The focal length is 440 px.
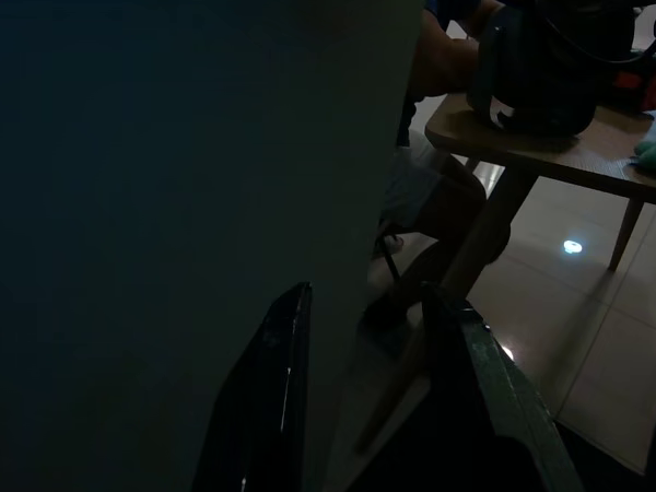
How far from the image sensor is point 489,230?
71.1 cm

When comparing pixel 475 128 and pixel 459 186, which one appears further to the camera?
pixel 459 186

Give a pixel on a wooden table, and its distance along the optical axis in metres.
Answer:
(550, 159), 0.526 metres

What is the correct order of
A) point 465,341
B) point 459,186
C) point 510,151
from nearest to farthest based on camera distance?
point 465,341
point 510,151
point 459,186

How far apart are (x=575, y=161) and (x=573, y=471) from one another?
55.2cm

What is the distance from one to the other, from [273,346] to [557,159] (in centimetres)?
54.3

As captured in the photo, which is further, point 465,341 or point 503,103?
point 503,103

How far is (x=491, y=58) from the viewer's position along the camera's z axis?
1.855ft

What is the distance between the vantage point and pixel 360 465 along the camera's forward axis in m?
0.98

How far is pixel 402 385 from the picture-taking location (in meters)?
0.91

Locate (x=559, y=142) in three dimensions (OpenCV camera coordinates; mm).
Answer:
(303, -135, 568)

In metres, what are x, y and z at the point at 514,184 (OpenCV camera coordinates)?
(0.265, -0.087, 0.617)

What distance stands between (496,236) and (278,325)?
68.8 cm

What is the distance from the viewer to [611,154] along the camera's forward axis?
0.55 m

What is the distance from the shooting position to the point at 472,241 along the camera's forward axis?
74.0cm

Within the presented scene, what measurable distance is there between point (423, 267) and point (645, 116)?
0.55 m

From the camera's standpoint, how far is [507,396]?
72 millimetres

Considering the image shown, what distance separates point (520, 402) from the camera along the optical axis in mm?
72
